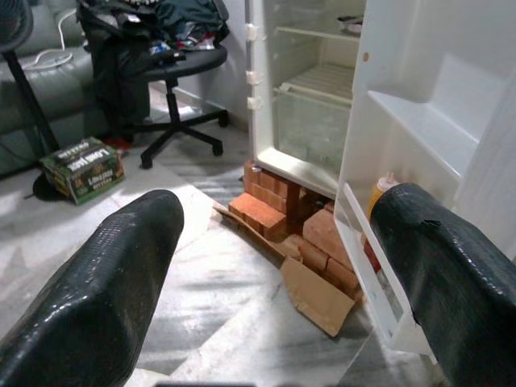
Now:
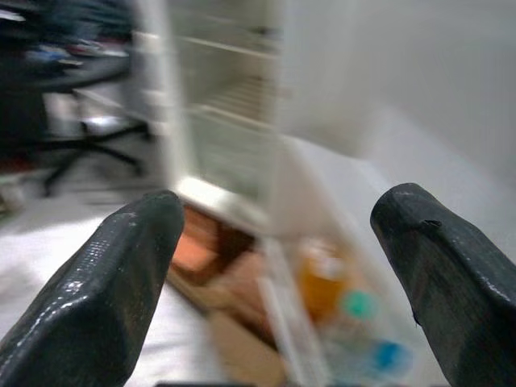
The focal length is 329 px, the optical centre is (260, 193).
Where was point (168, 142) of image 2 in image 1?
[254, 115]
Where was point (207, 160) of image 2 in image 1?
[285, 133]
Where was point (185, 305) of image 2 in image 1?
[261, 256]
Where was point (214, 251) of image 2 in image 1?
[282, 212]
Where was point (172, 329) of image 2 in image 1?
[250, 272]
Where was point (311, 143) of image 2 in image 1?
[386, 94]
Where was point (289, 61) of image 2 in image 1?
[372, 30]
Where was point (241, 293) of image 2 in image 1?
[311, 244]
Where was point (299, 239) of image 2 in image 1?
[370, 182]
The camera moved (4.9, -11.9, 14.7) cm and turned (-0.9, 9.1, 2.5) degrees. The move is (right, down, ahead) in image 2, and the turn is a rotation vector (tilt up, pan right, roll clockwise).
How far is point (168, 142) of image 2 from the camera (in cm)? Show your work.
Same point in image 1: (254, 115)
Lens distortion: small
Corrected for the turn = (254, 115) rotated by (0.9, -9.1, -2.5) degrees = (197, 110)
Shift in y = 110 - 142 = -32 px
Pixels from centre = 110 - 193 = -83 px
Depth = (focal length * move down - pixels from centre * move ahead) / shift = (329 * (-11.9) - (-83) * 14.7) / (-32) = (-3915.1 - (-1220.1)) / (-32) = -2695 / (-32) = 84.2 cm
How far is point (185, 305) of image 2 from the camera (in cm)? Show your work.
Same point in image 1: (261, 256)
Lens distortion: small
Corrected for the turn = (261, 256) rotated by (0.9, -9.1, -2.5) degrees = (211, 252)
Shift in y = 252 - 305 = -53 px
Pixels from centre = 252 - 193 = 59 px
Depth = (focal length * move down - pixels from centre * move ahead) / shift = (329 * (-11.9) - 59 * 14.7) / (-53) = (-3915.1 - 867.3) / (-53) = -4782.4 / (-53) = 90.2 cm
